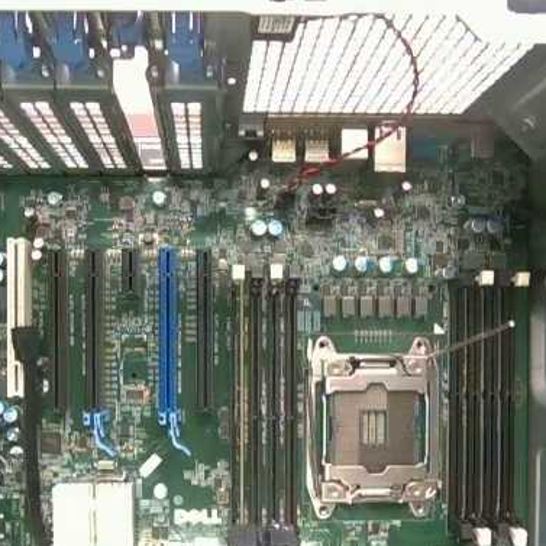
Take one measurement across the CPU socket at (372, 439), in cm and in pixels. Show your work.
Real span: about 8.3 cm
Endpoints: (371, 356), (373, 502)
Span in pixels = sqrt((373 - 371)^2 + (502 - 356)^2) = 146 px
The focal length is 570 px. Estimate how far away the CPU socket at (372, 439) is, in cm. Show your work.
Depth = focal length * real span / span in pixels = 570 * 8.3 / 146 = 32.4 cm
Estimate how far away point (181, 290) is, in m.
0.322
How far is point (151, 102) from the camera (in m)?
0.227
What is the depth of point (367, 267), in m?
0.324
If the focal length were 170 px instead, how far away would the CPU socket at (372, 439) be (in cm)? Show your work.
Depth = focal length * real span / span in pixels = 170 * 8.3 / 146 = 9.7 cm
